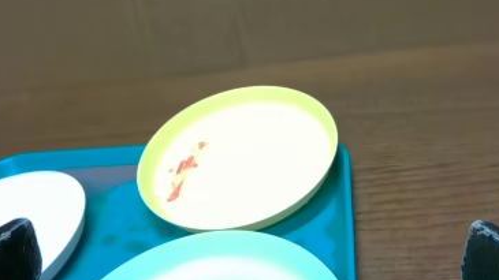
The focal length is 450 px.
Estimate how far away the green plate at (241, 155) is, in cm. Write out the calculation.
Real size ≈ 18.3 cm
Edges: (139, 161), (333, 156)
Size in pixels = sqrt((333 - 139)^2 + (161 - 156)^2) = 194 px
Depth = focal length * real size / size in pixels = 450 * 18.3 / 194 = 42.4 cm
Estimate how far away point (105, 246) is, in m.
0.37
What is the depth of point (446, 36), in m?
0.59
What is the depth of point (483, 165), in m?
0.36
